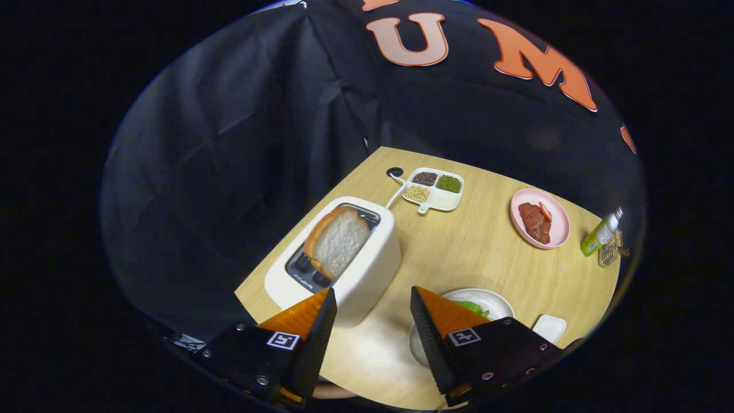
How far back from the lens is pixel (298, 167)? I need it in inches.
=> 32.7 inches
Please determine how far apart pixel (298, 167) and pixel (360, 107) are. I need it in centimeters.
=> 45.1 centimeters
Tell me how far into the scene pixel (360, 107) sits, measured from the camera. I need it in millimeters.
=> 771 millimeters
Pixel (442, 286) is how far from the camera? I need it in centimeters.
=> 32.6 centimeters
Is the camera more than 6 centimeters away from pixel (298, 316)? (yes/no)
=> yes
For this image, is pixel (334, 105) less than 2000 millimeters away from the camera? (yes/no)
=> yes
